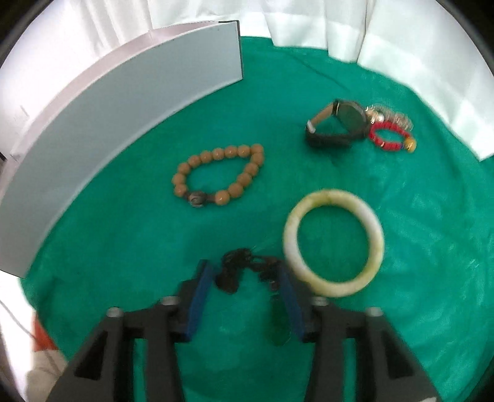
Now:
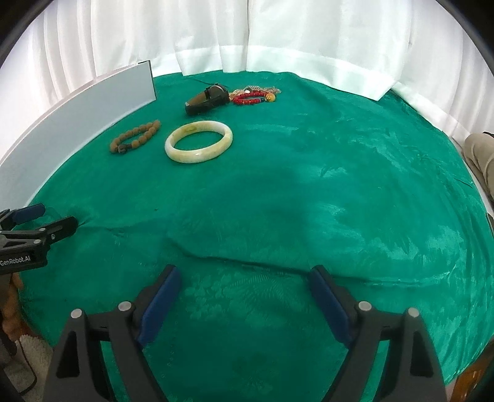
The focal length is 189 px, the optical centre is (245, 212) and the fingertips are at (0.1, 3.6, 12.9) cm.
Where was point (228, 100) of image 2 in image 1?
[364, 135]
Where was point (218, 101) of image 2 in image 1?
[355, 136]
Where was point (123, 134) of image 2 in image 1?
[197, 158]
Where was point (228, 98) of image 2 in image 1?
[365, 131]
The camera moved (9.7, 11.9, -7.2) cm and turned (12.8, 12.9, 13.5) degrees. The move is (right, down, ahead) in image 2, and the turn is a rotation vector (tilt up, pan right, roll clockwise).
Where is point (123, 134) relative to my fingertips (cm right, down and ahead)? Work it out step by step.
Match in image 1: (197, 158)
Lens distortion: too large to triangulate
Estimated depth ≈ 22.0 cm
Right of the camera ≈ -18.0 cm
Down from the camera ≈ -11.5 cm
Offset = (right, down, depth) - fingertips = (-18.0, -11.5, 22.0) - (0.1, 3.6, 12.9) = (-18.1, -15.1, 9.1) cm
Between the fingers? no
